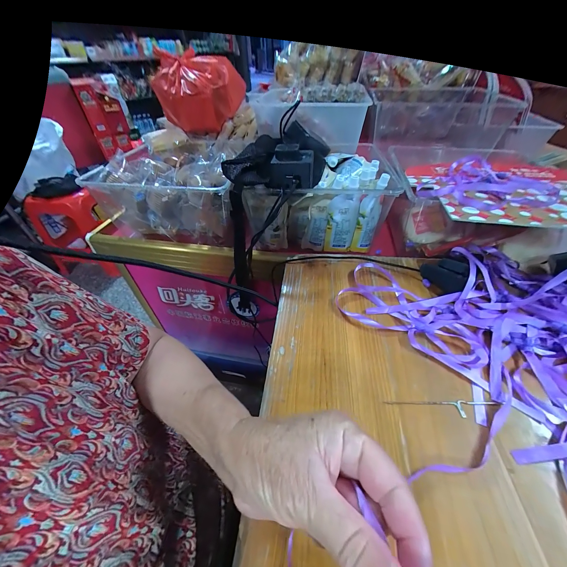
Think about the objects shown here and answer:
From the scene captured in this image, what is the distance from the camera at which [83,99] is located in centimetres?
167.9

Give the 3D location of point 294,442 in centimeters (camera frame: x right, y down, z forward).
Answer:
(0.7, 9.5, 14.6)

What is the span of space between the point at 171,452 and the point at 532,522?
349 mm

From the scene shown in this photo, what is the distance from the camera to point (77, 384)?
0.206 meters

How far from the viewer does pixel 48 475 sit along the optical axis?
15.6 cm

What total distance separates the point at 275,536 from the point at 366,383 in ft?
0.506

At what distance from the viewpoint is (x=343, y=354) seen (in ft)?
0.989

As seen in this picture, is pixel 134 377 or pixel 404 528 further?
pixel 134 377

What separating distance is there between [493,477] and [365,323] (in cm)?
17.7

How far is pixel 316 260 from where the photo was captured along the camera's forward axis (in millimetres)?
435

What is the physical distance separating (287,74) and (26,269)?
992 millimetres

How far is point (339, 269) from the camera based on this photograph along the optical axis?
42.0cm

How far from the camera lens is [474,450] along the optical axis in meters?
0.223

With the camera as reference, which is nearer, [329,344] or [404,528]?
[404,528]

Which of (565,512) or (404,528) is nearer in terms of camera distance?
(404,528)

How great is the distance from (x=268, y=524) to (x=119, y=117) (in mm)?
2491

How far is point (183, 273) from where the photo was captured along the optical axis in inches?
9.51

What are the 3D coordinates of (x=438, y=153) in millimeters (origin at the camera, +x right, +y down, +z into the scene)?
(431, -360, 679)

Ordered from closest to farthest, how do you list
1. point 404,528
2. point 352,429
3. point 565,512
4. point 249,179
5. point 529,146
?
1. point 404,528
2. point 352,429
3. point 565,512
4. point 249,179
5. point 529,146

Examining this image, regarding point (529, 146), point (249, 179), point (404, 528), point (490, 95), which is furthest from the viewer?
point (529, 146)

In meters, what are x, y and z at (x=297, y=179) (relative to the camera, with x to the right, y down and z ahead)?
(0.024, -0.179, 0.419)

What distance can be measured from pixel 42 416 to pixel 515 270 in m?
0.588

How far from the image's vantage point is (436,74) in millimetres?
843
